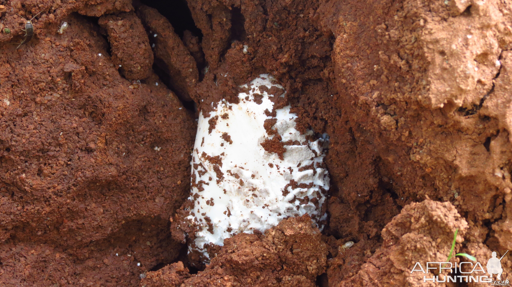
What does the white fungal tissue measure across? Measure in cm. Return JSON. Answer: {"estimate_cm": 4.8}
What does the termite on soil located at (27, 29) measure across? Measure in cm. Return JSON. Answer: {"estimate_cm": 0.4}
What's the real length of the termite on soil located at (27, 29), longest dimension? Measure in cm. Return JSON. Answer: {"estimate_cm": 1.3}
